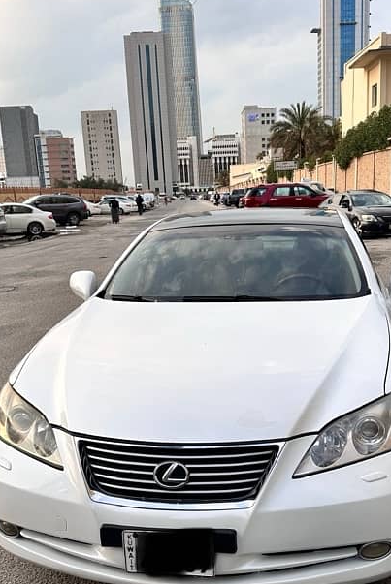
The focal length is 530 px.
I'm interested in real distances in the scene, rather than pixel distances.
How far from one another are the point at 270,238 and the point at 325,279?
1.89ft

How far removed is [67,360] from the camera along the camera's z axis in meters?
2.50

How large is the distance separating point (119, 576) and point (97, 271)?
993 centimetres

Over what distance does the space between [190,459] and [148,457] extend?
153 mm

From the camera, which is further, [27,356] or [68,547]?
[27,356]

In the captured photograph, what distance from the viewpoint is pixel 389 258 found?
11.7 m

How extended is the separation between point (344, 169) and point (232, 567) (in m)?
35.0

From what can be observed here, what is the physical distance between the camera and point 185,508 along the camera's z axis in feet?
6.18

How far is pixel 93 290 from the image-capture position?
3814 millimetres

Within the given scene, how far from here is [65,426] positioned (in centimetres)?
210

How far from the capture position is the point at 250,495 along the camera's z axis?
188 cm

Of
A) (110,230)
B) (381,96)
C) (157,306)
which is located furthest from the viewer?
(381,96)

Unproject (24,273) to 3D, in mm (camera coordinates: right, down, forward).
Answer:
(-3898, -427, 12399)

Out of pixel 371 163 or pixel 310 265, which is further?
pixel 371 163

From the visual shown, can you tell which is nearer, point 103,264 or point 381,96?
point 103,264

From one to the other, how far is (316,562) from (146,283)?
2002 millimetres

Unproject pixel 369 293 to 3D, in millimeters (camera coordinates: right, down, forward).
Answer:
(997, 11, 3031)

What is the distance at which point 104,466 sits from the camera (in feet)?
6.54

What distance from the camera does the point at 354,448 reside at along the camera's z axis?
197cm

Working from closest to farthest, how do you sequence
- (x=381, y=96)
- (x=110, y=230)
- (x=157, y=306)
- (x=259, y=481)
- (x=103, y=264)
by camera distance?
(x=259, y=481), (x=157, y=306), (x=103, y=264), (x=110, y=230), (x=381, y=96)

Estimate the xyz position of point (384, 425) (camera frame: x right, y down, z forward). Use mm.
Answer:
(725, 512, 2029)

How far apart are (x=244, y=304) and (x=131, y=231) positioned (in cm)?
2136

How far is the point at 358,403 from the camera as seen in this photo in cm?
204
